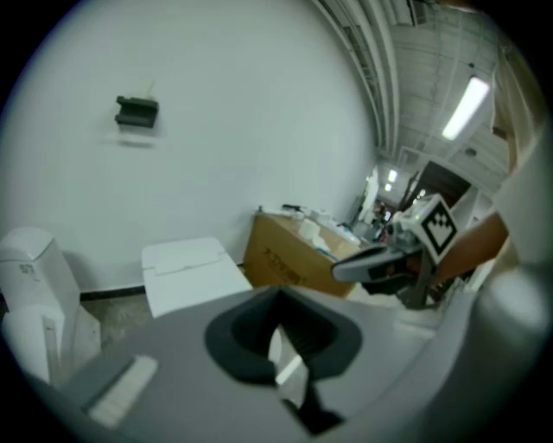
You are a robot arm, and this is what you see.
In this image, the depth of pixel 289,203 is roughly 1.24 meters.
Seen from the camera, pixel 386,182 lies at a depth of 3.99 meters.
Between pixel 315,153 and pixel 359,180, the distance is 2.14 meters.
Comparing how far pixel 359,180 and pixel 258,202 are from the camera, the farther is pixel 359,180.
Pixel 361,172 lies at roughly 2.46 meters from the camera.
Between pixel 347,140 and pixel 315,153, the greater distance from the camera belongs to pixel 347,140.
